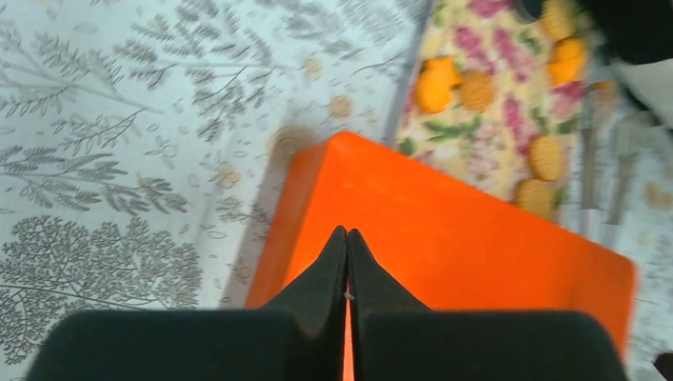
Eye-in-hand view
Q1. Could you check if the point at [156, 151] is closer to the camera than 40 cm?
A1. Yes.

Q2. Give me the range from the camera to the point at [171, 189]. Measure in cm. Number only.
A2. 26.8

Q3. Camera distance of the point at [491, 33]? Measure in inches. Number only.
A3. 16.0

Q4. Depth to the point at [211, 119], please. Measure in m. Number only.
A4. 0.283

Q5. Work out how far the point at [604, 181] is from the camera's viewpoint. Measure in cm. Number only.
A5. 47.3

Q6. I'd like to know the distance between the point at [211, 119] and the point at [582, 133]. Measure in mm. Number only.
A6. 399

